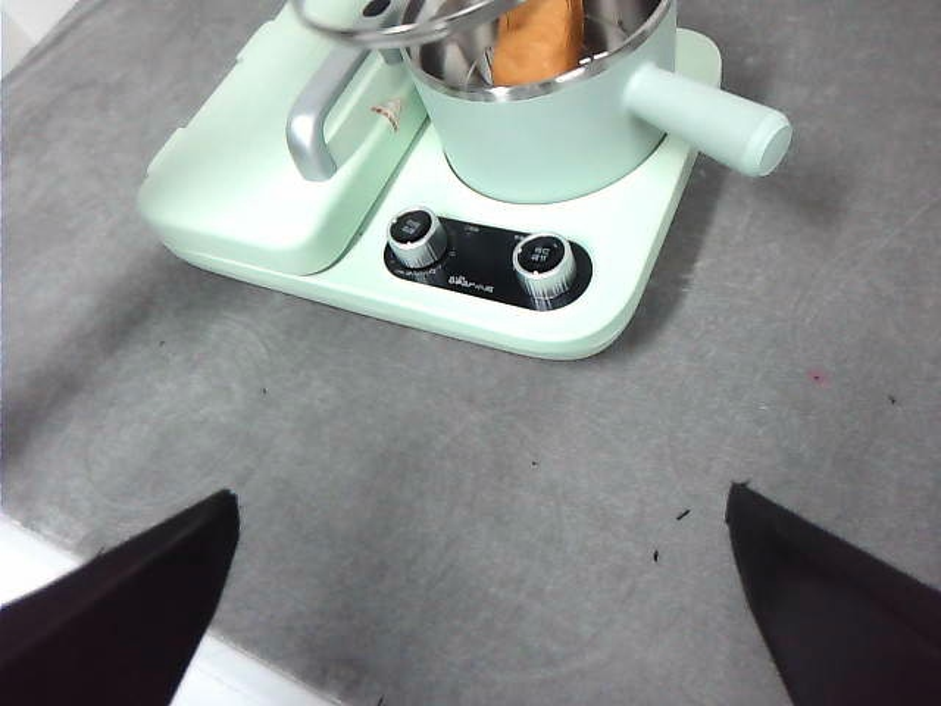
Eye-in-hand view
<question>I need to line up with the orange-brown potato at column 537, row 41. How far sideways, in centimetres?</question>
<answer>My estimate is 3.0 centimetres right.</answer>
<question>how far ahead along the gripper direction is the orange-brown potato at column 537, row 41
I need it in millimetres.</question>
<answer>About 297 millimetres along the axis.</answer>
